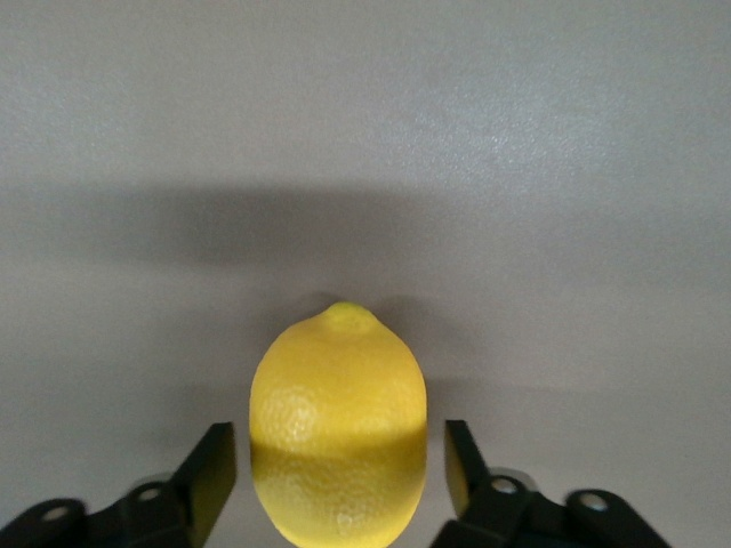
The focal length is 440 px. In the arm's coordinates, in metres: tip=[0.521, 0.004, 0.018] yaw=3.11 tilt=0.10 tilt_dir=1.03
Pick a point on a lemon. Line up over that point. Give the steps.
Lemon: at (338, 429)
Where the gripper would land: (339, 436)
Offset right in the image ≈ 0.004 m
Offset up in the image ≈ 0.023 m
Image right, in the arm's axes = (cos(yaw), sin(yaw)) = (cos(3.11), sin(3.11)) = (-1.000, 0.032)
Image up, in the arm's axes = (-sin(yaw), cos(yaw)) = (-0.032, -1.000)
Move = offset right × image right + offset up × image up = 0.004 × (-1.000, 0.032) + 0.023 × (-0.032, -1.000) = (-0.005, -0.023) m
Goal = tip + move = (0.521, 0.004) + (-0.005, -0.023) = (0.516, -0.019) m
Length of the move = √((-0.005)² + (-0.023)²) = 0.024 m
Lined up already (within 0.02 m)? 0.024 ≥ 0.02, so no
